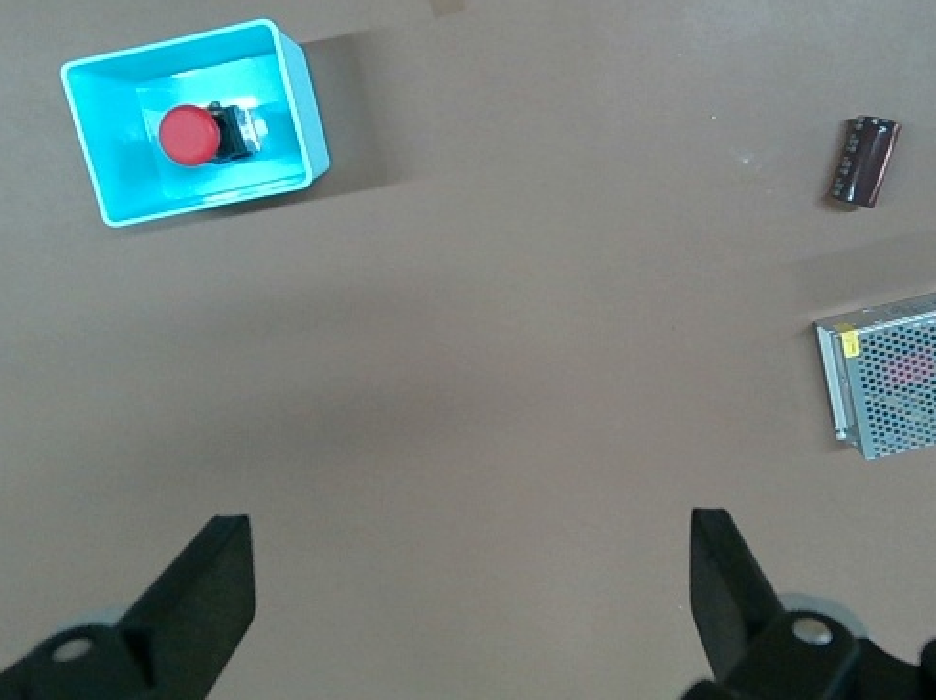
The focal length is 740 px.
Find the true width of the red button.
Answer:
3.7 cm
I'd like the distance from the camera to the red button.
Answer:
46.6 cm
